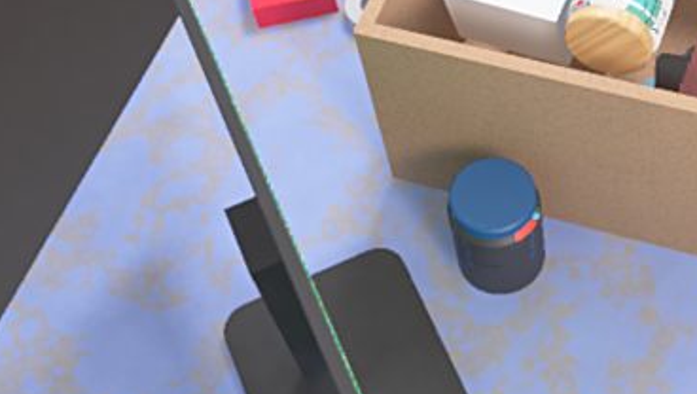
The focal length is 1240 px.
how far is point (692, 368) from point (86, 322) in real life
Report lengths in millimetres.
=> 538 mm
From where this photo was taken, how far away is the jar at (497, 226) in millimetres?
=> 998 mm
Find the distance between point (495, 124) and the camera. Report lengths in millimetres.
=> 1022 mm
